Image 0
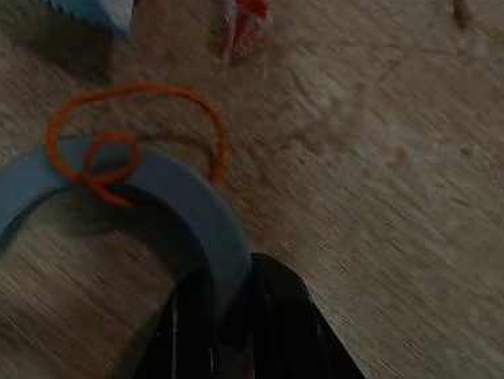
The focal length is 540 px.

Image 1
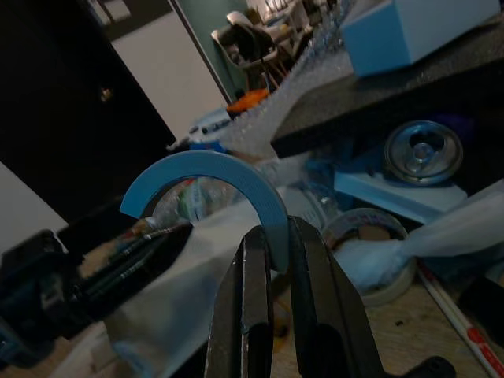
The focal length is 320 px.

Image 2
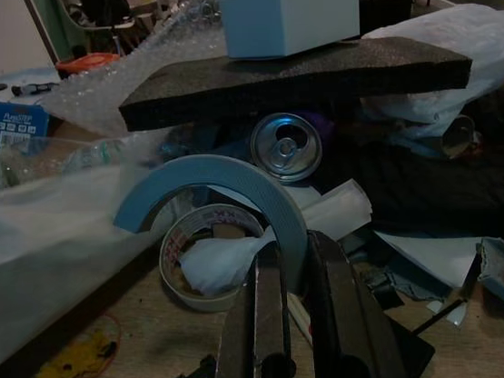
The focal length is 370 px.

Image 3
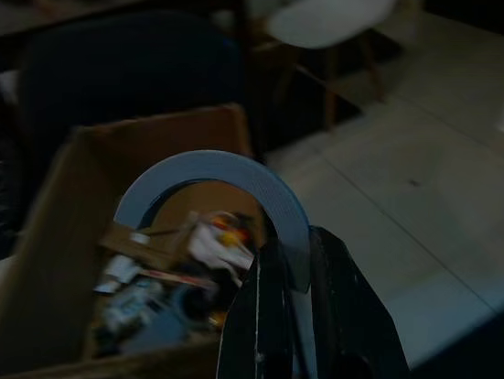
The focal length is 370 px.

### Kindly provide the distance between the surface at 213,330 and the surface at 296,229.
Just about 46 centimetres.

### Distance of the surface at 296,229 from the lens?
About 10 centimetres from the camera.

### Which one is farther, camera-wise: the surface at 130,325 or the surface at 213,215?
I think the surface at 213,215.

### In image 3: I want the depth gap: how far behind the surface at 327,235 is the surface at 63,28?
60 centimetres.

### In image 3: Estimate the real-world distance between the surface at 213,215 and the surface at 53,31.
~45 centimetres

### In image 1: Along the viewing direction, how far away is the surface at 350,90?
Its depth is about 27 centimetres.

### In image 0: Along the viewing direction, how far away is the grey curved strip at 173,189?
The camera is 11 centimetres from the grey curved strip at 173,189.

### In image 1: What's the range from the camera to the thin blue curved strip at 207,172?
Maybe 11 centimetres.

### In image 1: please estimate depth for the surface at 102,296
Depth: 20 centimetres.

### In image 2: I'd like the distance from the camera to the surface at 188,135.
The depth is 31 centimetres.

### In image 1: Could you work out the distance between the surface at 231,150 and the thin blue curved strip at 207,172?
They're about 32 centimetres apart.

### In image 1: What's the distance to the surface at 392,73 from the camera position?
I'd say 25 centimetres.

